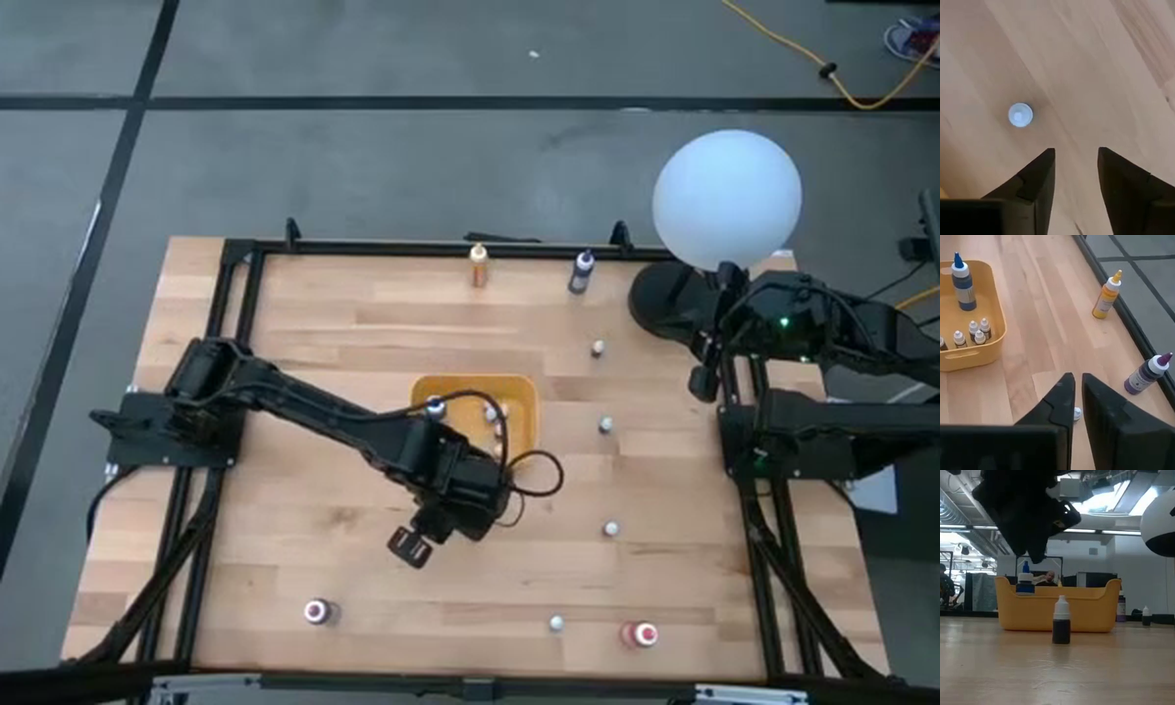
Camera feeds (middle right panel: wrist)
The left/right displacement of the taller blue bottle at <962, 283> relative to the tool tip is 7.0 inches to the left.
The fingertips would draw even with the taller blue bottle at <962, 283> after a forward move of 12.0 inches.
To point right at the taller blue bottle at <962, 283>, the image-frame shift for the gripper is up.
